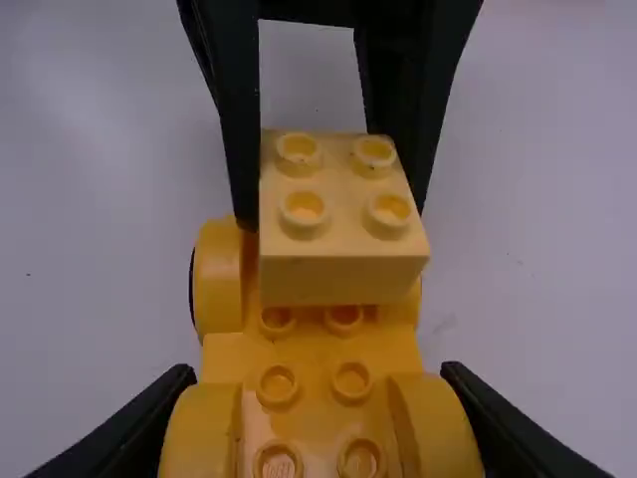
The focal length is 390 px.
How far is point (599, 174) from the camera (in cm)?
17.5
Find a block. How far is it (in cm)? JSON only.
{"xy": [343, 239], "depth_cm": 7.4}
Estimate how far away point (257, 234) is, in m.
0.099
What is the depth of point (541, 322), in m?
0.124
